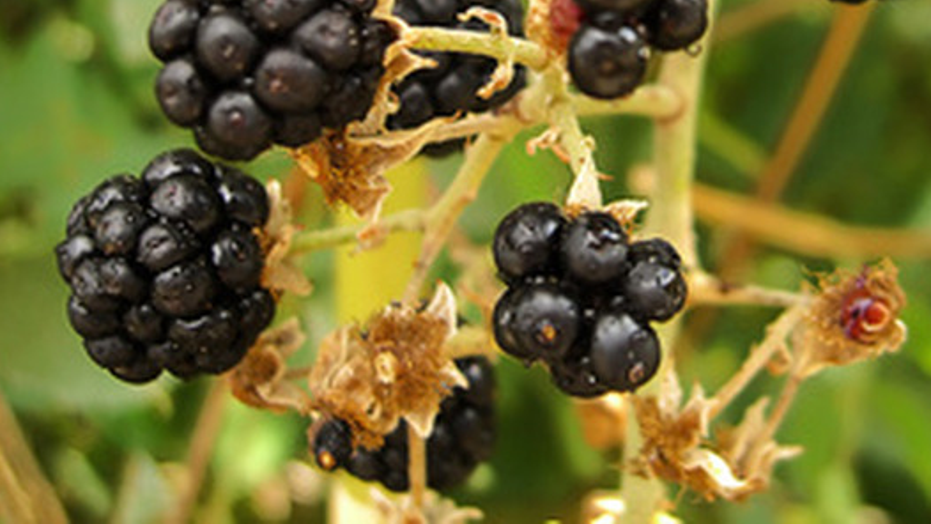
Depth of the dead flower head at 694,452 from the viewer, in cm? About 16.5 cm.
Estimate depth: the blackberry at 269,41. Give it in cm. The camera is 15.2 cm from the blackberry at 269,41.
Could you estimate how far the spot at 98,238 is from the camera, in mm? 161 mm from the camera.
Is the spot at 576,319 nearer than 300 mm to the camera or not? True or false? True.
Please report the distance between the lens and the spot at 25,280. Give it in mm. I'd say 229 mm.
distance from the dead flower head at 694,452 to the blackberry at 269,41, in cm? About 4.6 cm apart.
